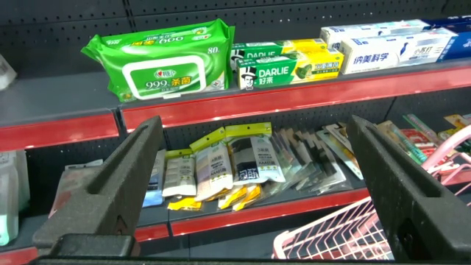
true width of the green wipes pack ... 0.106 m.
the green wipes pack camera range ... 0.350 m.
the green wipes pack longest dimension ... 0.184 m.
